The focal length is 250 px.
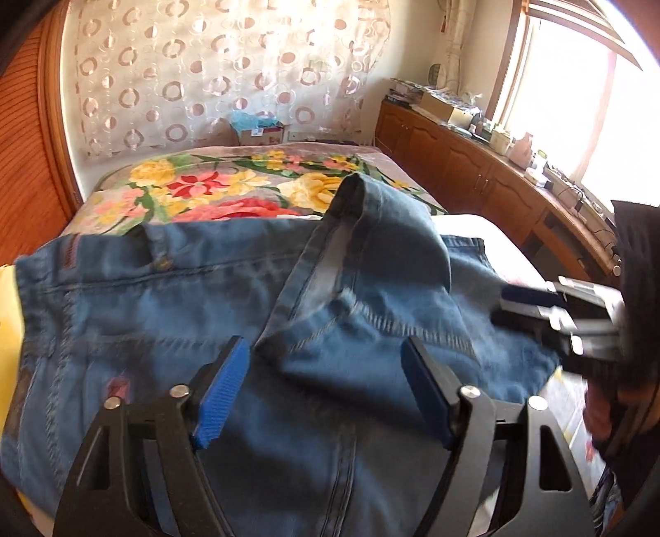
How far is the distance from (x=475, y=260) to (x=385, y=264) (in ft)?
0.507

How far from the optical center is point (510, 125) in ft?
3.756

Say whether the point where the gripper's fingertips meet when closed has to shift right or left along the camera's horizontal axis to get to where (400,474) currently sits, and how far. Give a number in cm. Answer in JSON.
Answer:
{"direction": "right", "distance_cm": 4.0}

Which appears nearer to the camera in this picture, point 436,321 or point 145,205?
point 436,321

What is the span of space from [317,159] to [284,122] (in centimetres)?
78.0

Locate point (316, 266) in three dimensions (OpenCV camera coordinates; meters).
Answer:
(-0.005, -0.009, 0.191)

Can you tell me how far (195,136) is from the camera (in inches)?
53.42

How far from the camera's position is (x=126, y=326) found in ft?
0.423

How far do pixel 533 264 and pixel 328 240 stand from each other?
126.8cm

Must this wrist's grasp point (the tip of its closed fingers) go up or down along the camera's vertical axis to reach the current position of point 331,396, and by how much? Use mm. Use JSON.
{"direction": "down", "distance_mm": 30}

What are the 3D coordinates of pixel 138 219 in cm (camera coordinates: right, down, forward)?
(-54.5, -17.2, 59.5)

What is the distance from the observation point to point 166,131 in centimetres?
123.8

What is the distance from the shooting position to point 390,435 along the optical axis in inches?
4.54

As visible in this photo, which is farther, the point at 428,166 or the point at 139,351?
the point at 428,166

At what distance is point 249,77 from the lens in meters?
1.226

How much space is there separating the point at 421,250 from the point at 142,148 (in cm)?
186.2

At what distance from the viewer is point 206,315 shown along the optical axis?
0.492ft

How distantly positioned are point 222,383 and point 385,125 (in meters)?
2.075

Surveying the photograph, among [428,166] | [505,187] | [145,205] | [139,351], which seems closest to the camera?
[139,351]

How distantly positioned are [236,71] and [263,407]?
70.90 inches

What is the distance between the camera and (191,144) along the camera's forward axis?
4.527 ft

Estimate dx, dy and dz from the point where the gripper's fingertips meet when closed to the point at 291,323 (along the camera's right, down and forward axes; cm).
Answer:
(-1.8, -0.8, 1.9)

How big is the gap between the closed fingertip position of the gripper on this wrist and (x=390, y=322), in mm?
62

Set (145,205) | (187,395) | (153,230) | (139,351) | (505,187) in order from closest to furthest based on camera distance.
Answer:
1. (187,395)
2. (139,351)
3. (153,230)
4. (145,205)
5. (505,187)

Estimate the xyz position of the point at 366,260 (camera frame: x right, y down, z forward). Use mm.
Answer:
(34, -14, 198)

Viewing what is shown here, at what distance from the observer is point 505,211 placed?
1027 millimetres

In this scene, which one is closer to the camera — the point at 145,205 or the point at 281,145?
the point at 145,205
